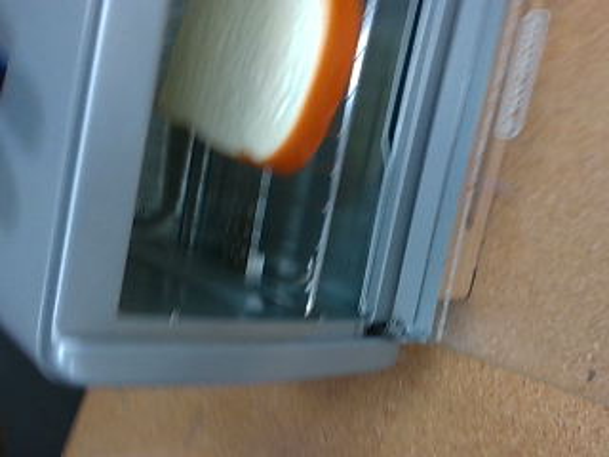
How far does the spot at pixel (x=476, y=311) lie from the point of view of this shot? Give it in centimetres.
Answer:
It's about 36.7 centimetres away.
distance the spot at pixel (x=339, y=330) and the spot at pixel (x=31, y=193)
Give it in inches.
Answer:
Approximately 6.2 inches.
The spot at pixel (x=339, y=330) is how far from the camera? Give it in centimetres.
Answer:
The depth is 30.0 centimetres.
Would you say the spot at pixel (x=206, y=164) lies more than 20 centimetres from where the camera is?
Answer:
yep
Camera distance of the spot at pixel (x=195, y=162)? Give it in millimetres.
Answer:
Depth: 470 millimetres.
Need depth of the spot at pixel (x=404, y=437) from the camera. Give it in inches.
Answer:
Around 15.7 inches.
